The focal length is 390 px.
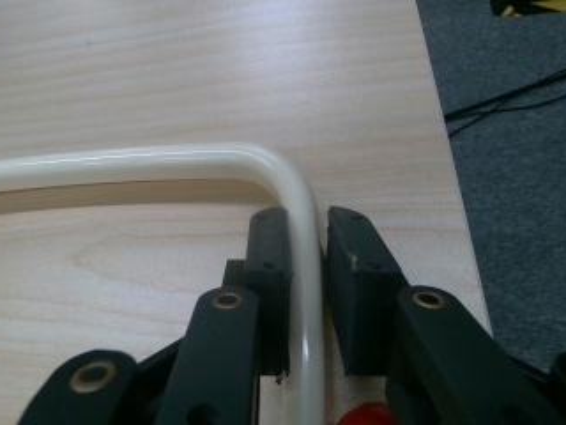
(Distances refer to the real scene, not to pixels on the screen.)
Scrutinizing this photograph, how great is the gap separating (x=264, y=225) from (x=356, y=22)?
0.396 ft

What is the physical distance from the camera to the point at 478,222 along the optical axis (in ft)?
2.65

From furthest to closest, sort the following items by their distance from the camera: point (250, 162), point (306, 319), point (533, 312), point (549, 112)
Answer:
point (549, 112) → point (533, 312) → point (250, 162) → point (306, 319)

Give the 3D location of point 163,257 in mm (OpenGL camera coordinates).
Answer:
(-40, -15, -129)

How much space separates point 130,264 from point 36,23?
0.563 feet

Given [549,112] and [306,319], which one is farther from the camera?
[549,112]

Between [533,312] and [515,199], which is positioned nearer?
[533,312]

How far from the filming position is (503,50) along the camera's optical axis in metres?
1.00

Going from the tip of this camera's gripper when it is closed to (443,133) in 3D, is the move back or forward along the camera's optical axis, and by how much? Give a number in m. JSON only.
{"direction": "forward", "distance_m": 0.022}

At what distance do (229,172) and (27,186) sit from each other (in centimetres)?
8.7

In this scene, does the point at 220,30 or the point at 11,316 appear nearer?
the point at 11,316

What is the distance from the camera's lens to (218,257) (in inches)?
4.94

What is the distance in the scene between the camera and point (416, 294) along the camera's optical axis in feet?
0.23

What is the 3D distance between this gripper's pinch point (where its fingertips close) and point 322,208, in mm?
18

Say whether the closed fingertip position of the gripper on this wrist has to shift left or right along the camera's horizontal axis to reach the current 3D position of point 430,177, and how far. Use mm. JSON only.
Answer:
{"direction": "right", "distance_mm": 43}

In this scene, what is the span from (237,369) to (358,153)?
99 millimetres

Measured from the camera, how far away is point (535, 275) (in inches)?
29.34

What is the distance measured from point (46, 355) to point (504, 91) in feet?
3.54

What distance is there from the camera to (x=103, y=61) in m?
0.18

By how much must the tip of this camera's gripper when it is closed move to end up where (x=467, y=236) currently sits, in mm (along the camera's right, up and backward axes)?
(50, -1, -4)

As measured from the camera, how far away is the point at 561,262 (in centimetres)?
74.9

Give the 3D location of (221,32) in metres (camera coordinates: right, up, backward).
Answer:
(-0.029, 0.084, -0.178)

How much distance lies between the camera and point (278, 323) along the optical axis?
2.83 inches

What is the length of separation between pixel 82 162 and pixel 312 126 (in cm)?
8.3

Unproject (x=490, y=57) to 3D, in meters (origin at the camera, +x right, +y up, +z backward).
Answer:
(0.531, 0.396, -0.995)

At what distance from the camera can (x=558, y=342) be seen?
690 millimetres

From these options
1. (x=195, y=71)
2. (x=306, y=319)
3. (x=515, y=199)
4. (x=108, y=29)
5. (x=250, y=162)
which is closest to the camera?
(x=306, y=319)
